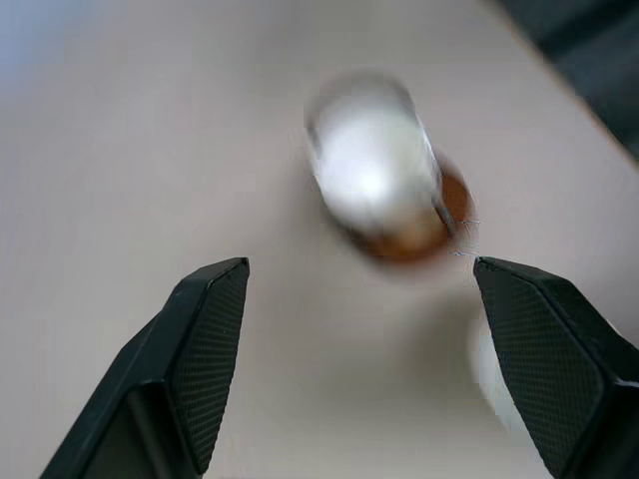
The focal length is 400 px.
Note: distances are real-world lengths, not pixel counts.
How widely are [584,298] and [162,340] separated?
7.5 centimetres

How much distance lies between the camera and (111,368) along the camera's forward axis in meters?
0.061

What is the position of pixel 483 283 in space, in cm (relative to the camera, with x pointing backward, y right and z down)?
(-10.2, 4.3, 1.1)

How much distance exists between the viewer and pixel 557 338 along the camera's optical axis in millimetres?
68

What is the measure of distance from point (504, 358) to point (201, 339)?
2.65 inches

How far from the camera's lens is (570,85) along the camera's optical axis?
30.8cm

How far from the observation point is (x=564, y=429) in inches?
2.63

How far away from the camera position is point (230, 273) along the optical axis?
0.280 feet

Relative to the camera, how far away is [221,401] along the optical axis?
81mm

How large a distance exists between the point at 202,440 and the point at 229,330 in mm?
23

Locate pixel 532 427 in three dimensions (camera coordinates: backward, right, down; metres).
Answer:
(-0.077, 0.042, 0.037)

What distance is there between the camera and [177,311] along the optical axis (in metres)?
0.069

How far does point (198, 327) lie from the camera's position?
0.067 m

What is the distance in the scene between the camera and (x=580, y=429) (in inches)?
2.48

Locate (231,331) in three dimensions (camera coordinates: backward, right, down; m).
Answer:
(-0.088, -0.020, 0.020)
